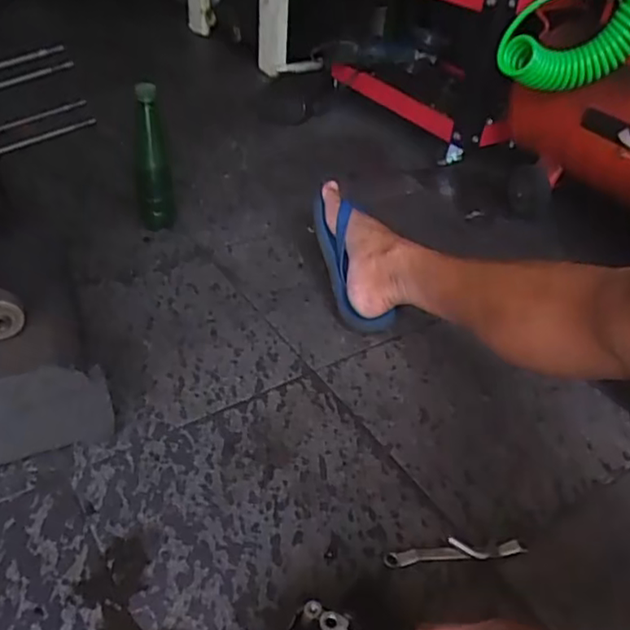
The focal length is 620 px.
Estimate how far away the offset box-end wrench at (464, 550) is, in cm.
57.8
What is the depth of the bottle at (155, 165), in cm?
93.6
